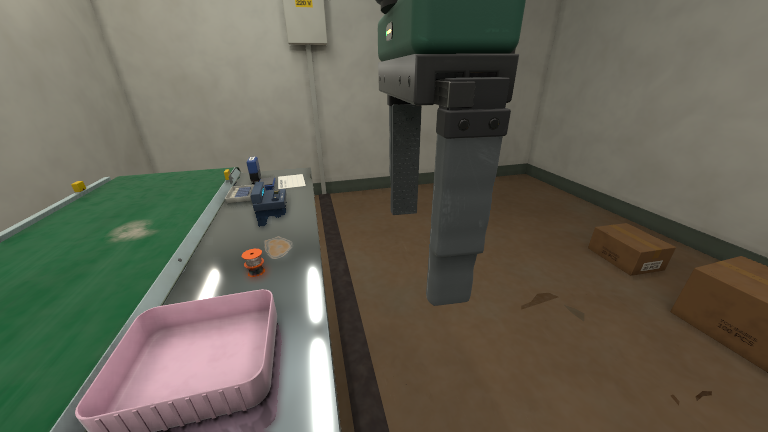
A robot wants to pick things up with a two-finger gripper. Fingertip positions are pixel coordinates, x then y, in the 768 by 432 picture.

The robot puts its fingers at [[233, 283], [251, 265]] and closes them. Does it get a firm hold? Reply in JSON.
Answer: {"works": false, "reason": "finger_hits_object"}

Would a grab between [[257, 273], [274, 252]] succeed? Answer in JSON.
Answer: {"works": false, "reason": "slips"}

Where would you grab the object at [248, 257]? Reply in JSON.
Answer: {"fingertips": [[238, 265], [268, 257]]}

